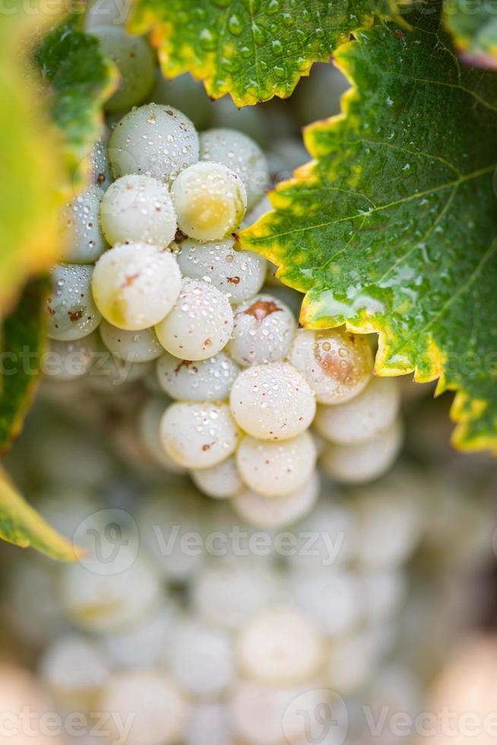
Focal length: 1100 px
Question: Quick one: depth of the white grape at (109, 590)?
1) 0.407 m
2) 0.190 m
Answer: 2

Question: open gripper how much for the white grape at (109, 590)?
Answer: 0.015 m.

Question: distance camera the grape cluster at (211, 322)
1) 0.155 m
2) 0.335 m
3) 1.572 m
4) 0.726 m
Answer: 1

